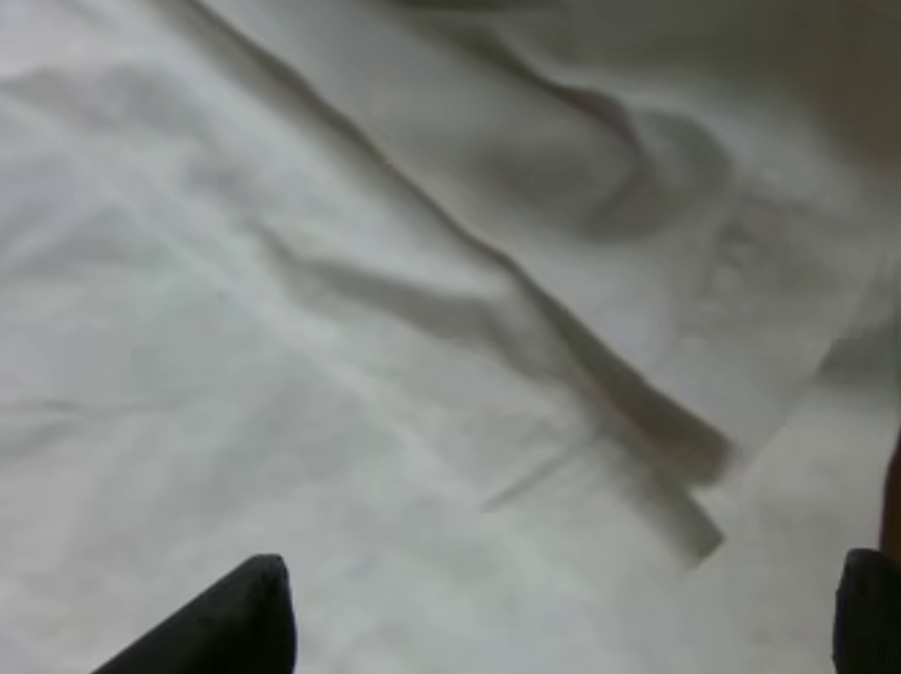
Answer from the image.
Which direction along each gripper axis, and how far, to get the fingertips on the cloth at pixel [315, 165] in millimetres? Answer in a sentence. Answer: Head 45 mm to the left, 27 mm up and 84 mm forward.
